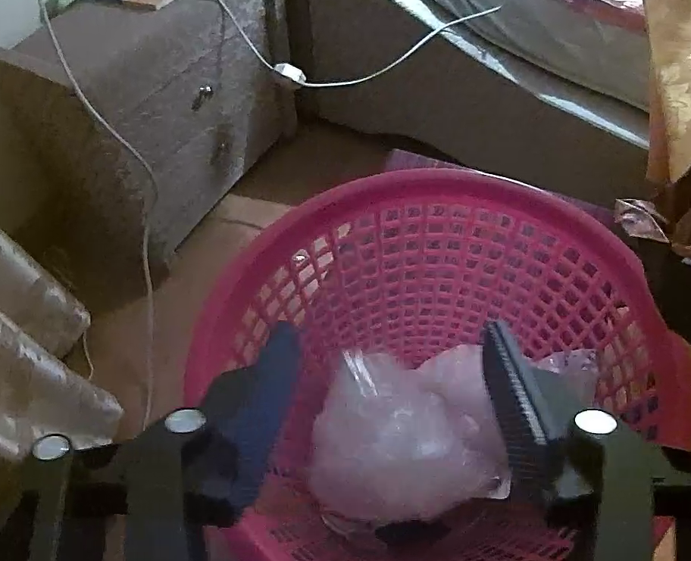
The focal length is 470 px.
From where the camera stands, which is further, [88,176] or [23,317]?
[88,176]

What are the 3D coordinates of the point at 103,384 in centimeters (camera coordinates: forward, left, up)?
(74.3, 43.1, -19.6)

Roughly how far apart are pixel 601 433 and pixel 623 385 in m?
0.152

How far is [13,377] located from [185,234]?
0.467 metres

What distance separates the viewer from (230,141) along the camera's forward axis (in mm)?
849

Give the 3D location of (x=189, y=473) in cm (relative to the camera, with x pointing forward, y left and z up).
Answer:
(7.1, 2.6, -3.3)

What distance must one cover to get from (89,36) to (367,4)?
0.479 m

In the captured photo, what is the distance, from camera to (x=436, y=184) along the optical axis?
0.719ft

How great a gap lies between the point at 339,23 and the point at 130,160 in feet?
1.484

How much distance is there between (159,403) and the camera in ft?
2.391

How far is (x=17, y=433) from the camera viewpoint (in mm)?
463

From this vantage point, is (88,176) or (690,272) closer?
(690,272)

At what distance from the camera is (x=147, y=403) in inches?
28.62

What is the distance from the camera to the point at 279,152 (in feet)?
3.294

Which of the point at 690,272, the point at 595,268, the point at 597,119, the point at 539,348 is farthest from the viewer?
the point at 597,119

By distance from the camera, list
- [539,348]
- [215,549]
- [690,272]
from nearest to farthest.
[690,272], [539,348], [215,549]

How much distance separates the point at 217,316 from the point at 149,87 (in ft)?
1.886

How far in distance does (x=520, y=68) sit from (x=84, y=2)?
0.821 meters

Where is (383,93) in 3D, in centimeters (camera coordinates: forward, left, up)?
(86.4, -7.0, 36.5)

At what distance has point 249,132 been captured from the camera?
2.906ft

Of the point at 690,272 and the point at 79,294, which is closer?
the point at 690,272

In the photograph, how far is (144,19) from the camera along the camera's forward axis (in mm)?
604

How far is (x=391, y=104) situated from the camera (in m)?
0.877
